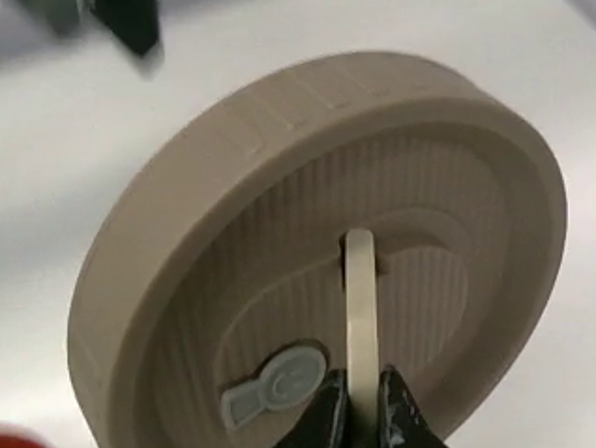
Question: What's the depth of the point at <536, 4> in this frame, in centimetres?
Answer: I'd say 66.7 centimetres.

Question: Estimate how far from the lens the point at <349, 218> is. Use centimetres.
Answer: Close to 13.9 centimetres.

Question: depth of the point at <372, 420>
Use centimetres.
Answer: Close to 10.9 centimetres.

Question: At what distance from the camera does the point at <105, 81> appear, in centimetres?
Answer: I'd estimate 66.0 centimetres.

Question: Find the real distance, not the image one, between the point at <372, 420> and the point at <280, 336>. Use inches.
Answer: approx 1.8 inches

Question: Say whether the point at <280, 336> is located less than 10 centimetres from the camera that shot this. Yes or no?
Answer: No

